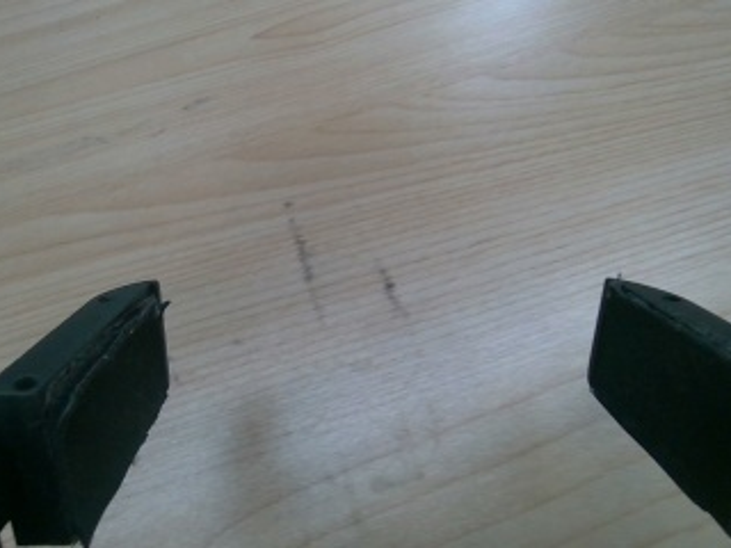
**How far away from the viewer does the spot at pixel (439, 284) sit? Measure in cm. Number only.**
13.7

**Would you say the spot at pixel (444, 138) or the spot at pixel (286, 466) is farther from the camera?**
spot at pixel (444, 138)

**Determine the distance from the spot at pixel (439, 284) to the spot at pixel (286, 466). Measure in cm. Number only.**
6.1

